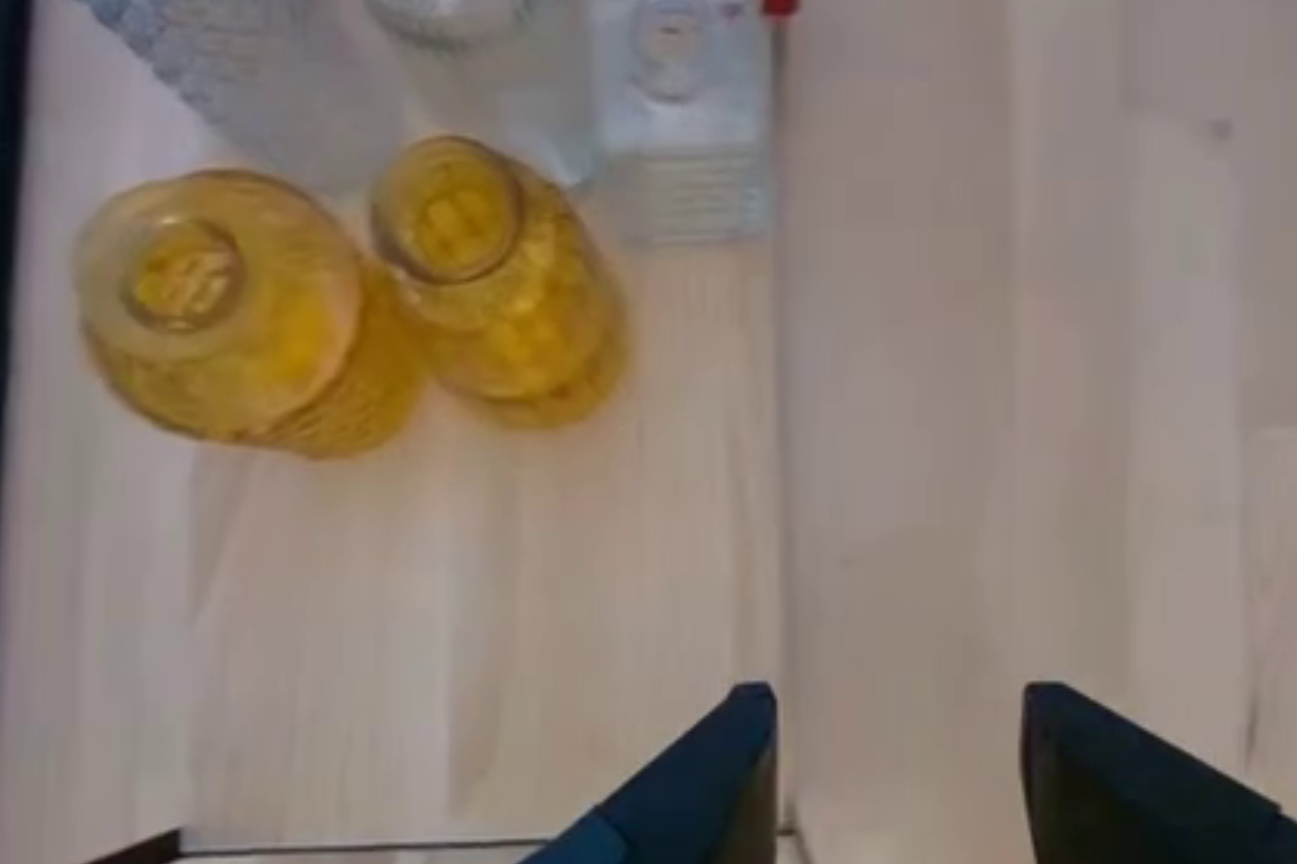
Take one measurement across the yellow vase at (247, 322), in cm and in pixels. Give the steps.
Real size ≈ 6.8 cm
Opposite edges: (227, 442), (271, 180)
Size in pixels = sqrt((271 - 227)^2 + (442 - 180)^2) = 266 px
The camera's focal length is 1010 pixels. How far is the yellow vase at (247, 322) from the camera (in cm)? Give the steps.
Distance from the camera = focal length * real size / size in pixels = 1010 * 6.8 / 266 = 25.8 cm
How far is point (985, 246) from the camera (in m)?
0.41
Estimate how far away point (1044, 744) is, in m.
0.10
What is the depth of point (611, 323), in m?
0.30
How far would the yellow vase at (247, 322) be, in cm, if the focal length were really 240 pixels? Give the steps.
Distance from the camera = focal length * real size / size in pixels = 240 * 6.8 / 266 = 6.1 cm
